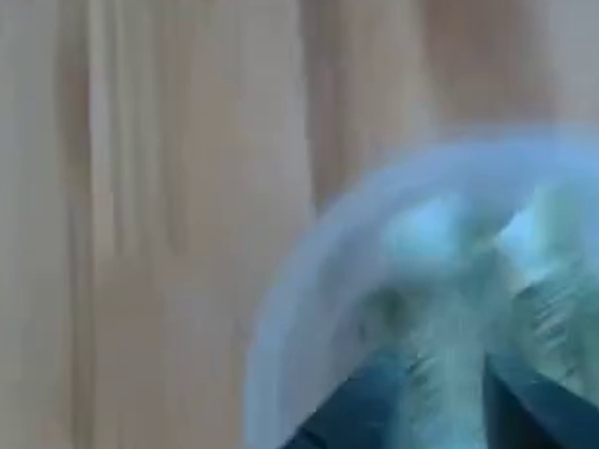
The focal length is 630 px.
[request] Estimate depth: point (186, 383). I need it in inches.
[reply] About 9.2 in.
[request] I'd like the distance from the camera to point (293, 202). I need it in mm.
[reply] Roughly 234 mm from the viewpoint.
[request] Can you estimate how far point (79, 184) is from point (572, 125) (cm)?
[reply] Estimated: 18.9 cm.
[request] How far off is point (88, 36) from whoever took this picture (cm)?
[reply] It's roughly 28.0 cm from the lens.
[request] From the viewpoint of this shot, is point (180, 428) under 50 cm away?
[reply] yes
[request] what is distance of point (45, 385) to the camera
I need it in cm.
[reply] The camera is 25.2 cm from point (45, 385).
